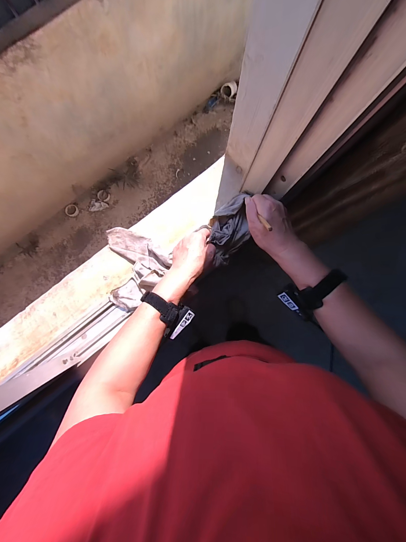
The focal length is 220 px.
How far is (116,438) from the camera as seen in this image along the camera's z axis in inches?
8.62

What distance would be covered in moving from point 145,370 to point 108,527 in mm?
208

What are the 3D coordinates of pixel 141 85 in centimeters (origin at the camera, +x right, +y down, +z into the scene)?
(-32.3, -98.0, 115.6)

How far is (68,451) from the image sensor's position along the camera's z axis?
21.4 cm

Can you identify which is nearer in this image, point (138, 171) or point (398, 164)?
point (398, 164)

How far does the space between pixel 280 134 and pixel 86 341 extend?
0.569 meters

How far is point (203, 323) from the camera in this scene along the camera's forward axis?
155.1 cm

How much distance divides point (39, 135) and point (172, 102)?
818 millimetres

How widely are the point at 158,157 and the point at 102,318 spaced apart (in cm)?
141.5

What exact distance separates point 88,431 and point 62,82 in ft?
4.176

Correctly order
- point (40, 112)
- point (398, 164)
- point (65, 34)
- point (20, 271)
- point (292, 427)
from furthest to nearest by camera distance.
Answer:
point (20, 271) → point (40, 112) → point (65, 34) → point (398, 164) → point (292, 427)

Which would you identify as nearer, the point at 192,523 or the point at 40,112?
the point at 192,523

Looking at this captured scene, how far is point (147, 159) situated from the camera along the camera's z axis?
1.580 m

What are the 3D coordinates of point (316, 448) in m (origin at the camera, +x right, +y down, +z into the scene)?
(0.087, 0.135, 0.167)

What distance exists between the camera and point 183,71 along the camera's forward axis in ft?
4.149

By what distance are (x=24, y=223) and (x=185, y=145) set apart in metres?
1.210

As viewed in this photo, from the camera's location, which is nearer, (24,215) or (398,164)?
(398,164)

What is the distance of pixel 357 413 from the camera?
18.2 centimetres

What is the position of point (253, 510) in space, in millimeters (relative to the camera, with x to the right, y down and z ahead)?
(33, 156, 142)

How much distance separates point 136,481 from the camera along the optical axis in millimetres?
163

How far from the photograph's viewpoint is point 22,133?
0.968 meters

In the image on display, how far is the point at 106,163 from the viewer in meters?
1.447

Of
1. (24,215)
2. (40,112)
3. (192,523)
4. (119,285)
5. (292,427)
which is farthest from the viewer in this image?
(24,215)
